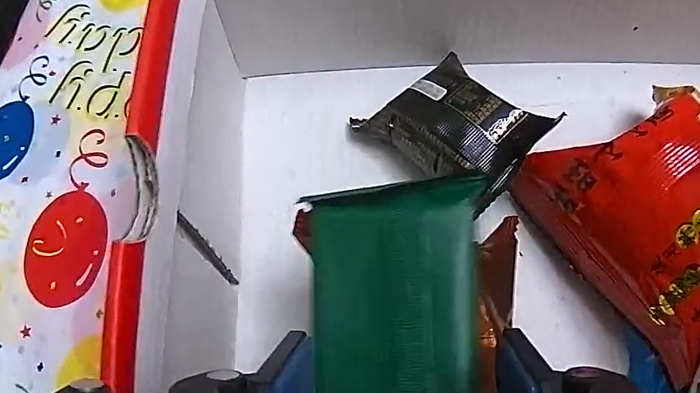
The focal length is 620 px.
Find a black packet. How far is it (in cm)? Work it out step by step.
Location: (450, 126)
Opposite edges: (422, 169), (479, 84)
Apparent size = √((479 - 422)² + (169 - 84)²) = 102 px
Physical size ≈ 4.0 cm
Distance from the camera = focal length × physical size / apparent size = 620 × 4.0 / 102 = 24.3 cm
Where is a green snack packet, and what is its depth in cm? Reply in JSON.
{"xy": [391, 253], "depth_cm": 16.5}
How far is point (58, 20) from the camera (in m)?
0.29
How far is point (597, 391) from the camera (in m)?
0.10
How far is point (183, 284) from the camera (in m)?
0.17
